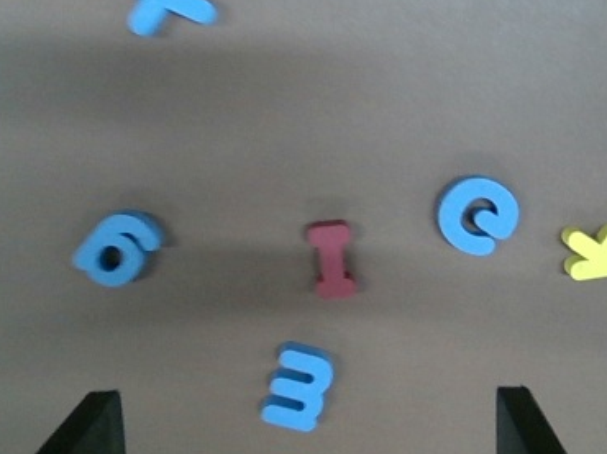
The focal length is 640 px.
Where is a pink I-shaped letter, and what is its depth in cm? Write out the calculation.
Position in the image: (328, 235)
Edge pixels: (327, 221), (335, 298)
Apparent size = √((335 − 327)² + (298 − 221)²) = 77 px
Real size ≈ 3.3 cm
Distance from the camera = focal length × real size / apparent size = 640 × 3.3 / 77 = 27.4 cm
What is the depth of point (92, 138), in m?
0.248
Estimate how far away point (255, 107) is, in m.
0.248
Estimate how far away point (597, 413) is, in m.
0.282
